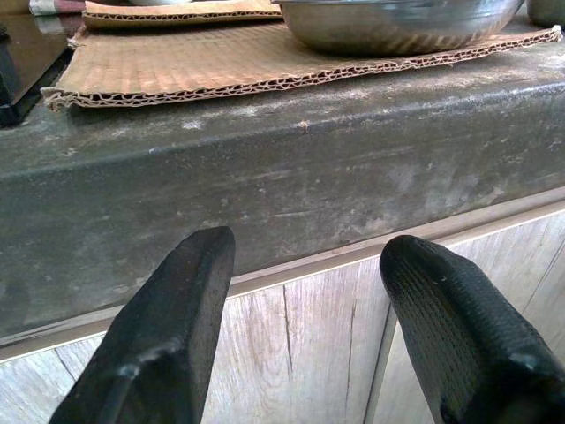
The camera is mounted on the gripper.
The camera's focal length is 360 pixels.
Need the farther of the wooden cabinet doors at pixel x=291, y=345 and the spot at pixel x=220, y=81 from the camera.
(A) the wooden cabinet doors at pixel x=291, y=345
(B) the spot at pixel x=220, y=81
A
Need the farther of the spot at pixel x=170, y=129 and the spot at pixel x=199, y=402 from the camera.
(A) the spot at pixel x=199, y=402
(B) the spot at pixel x=170, y=129
B
Need the farther of the spot at pixel x=300, y=364 and the spot at pixel x=508, y=136 from the camera.
(A) the spot at pixel x=508, y=136
(B) the spot at pixel x=300, y=364
B
